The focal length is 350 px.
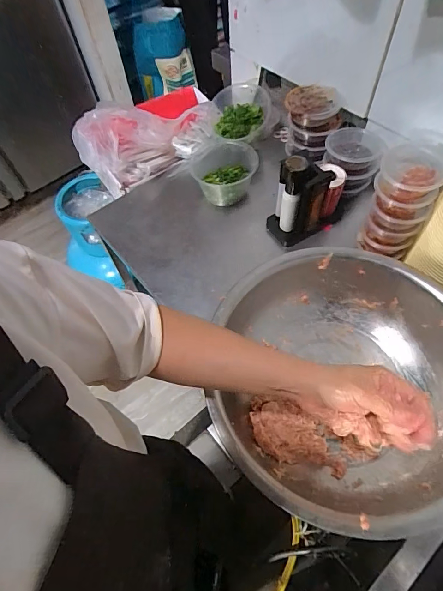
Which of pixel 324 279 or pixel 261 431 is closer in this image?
pixel 261 431

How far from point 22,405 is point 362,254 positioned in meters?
0.502

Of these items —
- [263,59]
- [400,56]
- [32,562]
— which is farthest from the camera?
[263,59]

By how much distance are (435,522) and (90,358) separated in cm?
39.8

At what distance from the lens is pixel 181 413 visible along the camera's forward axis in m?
1.287

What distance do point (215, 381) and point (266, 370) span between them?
54 millimetres

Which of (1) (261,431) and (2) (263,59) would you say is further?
(2) (263,59)

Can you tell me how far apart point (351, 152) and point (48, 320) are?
62.9 centimetres

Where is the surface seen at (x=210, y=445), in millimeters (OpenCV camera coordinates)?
(-39, 520, 1220)

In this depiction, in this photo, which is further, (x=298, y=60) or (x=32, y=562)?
(x=298, y=60)

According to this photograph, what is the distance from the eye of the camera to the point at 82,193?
976mm

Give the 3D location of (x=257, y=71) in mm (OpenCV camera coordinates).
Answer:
(85, -522, 821)

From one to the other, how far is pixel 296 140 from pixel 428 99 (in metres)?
0.243

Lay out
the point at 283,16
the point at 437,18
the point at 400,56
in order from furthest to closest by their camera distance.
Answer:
1. the point at 283,16
2. the point at 400,56
3. the point at 437,18

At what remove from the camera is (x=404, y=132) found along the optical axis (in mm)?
653

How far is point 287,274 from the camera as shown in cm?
56.2

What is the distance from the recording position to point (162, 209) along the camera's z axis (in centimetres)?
79.7

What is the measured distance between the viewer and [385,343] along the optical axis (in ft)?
1.887

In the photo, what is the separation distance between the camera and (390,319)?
1.897ft

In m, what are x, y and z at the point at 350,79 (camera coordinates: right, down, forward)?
(0.263, -0.442, 0.718)

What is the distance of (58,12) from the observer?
55.74 inches

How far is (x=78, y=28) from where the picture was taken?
145.6 centimetres

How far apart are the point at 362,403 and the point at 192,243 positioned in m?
0.505
